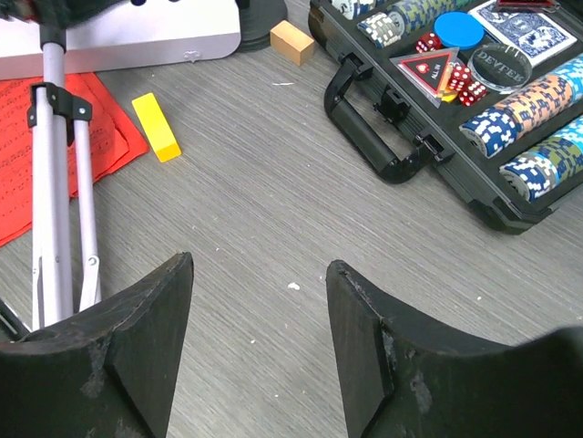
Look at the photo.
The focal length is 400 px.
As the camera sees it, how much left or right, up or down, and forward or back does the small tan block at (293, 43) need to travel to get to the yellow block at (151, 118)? left by 156 millimetres, down by 98 millimetres and back by 38 millimetres
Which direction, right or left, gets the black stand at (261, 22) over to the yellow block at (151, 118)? left
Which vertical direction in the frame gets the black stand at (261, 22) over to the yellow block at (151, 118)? down
